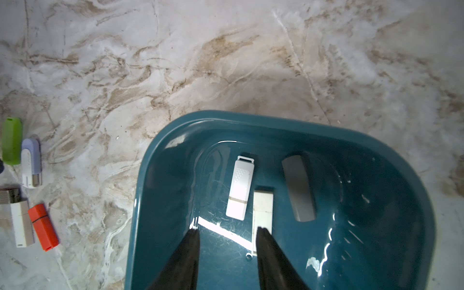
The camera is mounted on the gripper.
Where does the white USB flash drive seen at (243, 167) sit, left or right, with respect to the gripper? right
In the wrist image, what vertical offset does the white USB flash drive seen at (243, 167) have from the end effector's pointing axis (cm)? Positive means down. -0.3
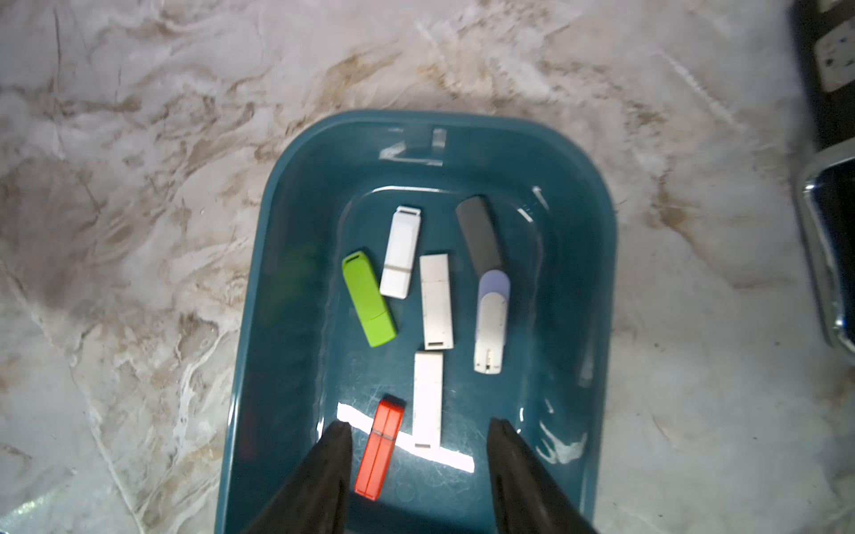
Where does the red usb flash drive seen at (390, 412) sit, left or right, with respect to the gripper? left
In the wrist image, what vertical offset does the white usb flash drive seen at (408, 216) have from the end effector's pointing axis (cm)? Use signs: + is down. -2.8
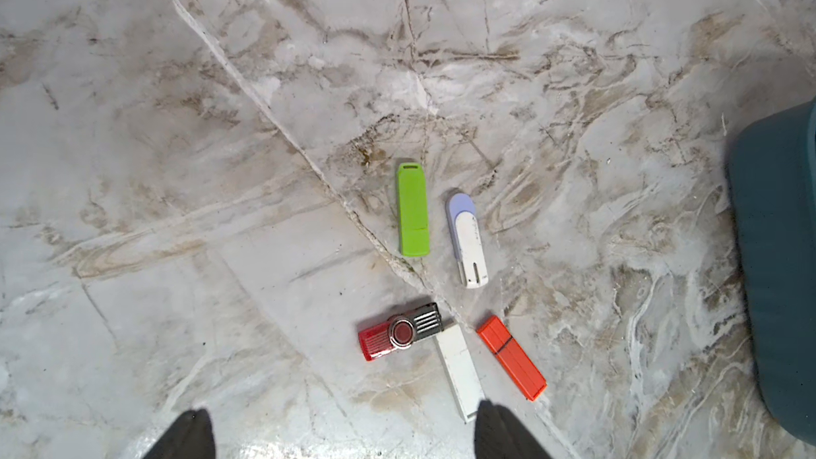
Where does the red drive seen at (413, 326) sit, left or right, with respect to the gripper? right
